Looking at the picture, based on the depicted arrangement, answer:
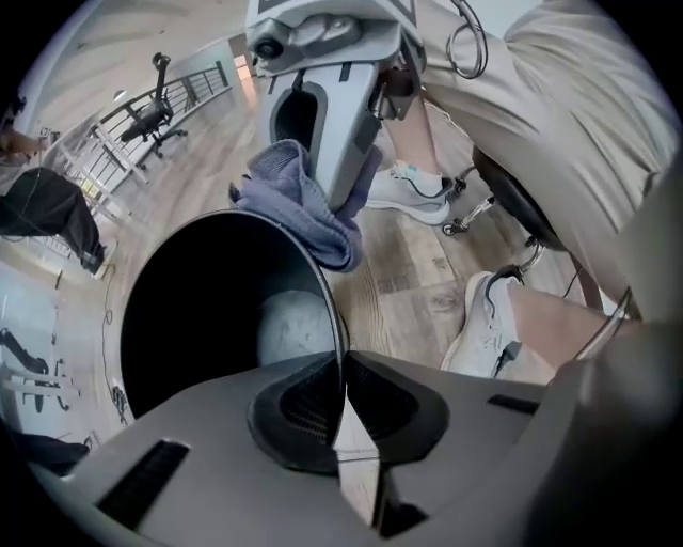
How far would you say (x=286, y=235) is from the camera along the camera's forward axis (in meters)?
0.105

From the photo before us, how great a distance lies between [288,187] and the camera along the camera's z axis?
93 millimetres

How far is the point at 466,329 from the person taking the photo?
25.8cm

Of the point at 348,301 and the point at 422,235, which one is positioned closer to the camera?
the point at 348,301

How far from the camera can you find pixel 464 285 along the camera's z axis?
332mm

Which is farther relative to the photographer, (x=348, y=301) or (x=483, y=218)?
(x=483, y=218)

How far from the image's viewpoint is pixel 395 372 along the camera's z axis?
72 millimetres

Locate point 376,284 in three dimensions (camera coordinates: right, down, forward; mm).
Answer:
(73, 26, 344)

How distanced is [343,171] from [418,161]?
1.104 feet

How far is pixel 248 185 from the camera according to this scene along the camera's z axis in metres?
0.093

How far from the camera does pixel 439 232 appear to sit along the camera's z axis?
0.389 metres

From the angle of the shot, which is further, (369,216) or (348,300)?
(369,216)

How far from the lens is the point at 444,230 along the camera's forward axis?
1.242 feet

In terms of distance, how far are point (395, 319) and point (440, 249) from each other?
0.217m

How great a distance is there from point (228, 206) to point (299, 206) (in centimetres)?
54.7

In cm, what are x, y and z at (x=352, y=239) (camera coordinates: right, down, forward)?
(0.6, -2.1, 10.0)

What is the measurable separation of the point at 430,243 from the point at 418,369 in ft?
1.245

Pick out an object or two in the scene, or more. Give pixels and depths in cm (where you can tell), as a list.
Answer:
- bin (323, 290)
- cloth (303, 203): 9.3 cm
